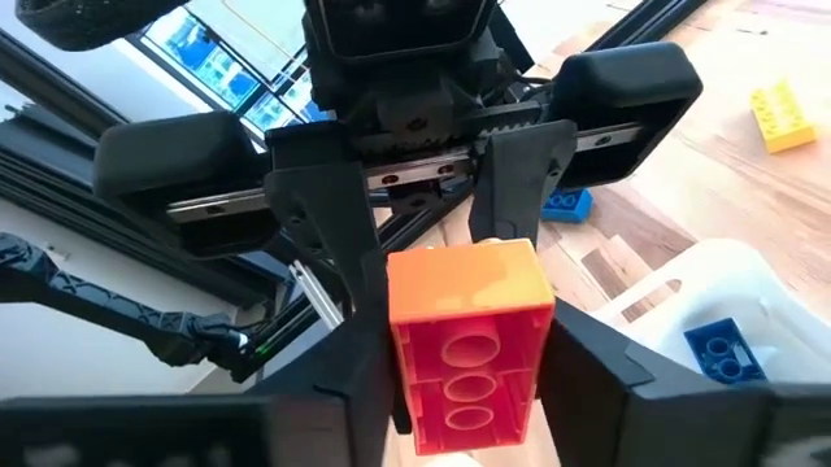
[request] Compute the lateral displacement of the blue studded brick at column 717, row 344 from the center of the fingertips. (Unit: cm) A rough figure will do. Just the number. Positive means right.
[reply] 19
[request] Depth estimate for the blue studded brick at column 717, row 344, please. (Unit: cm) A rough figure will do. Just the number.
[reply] 29
